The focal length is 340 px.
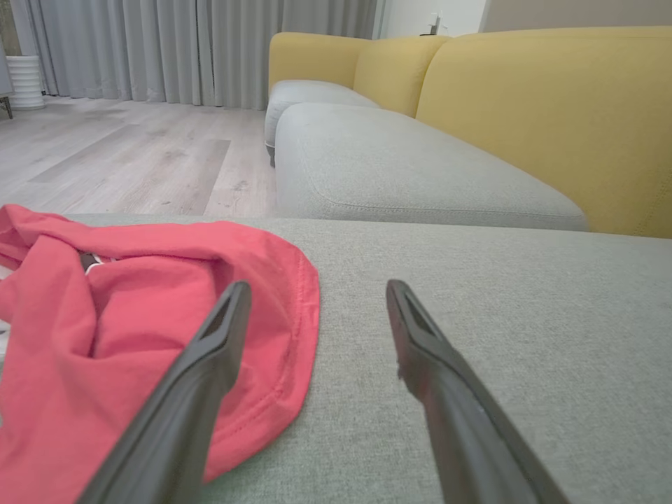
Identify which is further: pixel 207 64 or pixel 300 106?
pixel 207 64

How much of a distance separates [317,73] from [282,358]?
2.791 metres

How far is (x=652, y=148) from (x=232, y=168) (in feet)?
4.972

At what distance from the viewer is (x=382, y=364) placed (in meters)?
0.195

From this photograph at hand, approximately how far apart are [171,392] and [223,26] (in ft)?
12.043

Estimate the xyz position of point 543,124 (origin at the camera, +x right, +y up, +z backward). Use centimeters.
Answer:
(49.7, 30.4, -84.3)

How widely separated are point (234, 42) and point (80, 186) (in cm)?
240.3

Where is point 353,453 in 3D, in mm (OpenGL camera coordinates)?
(8, -91, -150)

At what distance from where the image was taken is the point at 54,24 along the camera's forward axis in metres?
2.691

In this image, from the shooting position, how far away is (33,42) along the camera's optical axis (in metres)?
2.711

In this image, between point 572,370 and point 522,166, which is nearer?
point 572,370

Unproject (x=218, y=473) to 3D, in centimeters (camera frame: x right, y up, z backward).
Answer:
(-4.6, -8.7, -12.6)

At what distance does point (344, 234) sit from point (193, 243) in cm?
19.1

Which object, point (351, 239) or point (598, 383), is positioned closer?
point (598, 383)

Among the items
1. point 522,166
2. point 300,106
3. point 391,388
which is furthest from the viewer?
point 300,106

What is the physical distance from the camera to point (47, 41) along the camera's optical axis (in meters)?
2.731

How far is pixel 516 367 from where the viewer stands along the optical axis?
0.205m

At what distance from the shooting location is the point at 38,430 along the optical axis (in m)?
0.127

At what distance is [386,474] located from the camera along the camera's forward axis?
0.144m

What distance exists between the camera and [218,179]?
1.521 meters

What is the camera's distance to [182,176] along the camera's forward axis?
4.922 ft

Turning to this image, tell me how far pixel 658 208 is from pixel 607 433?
641 millimetres

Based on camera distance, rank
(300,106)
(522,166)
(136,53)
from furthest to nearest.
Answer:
(136,53), (300,106), (522,166)
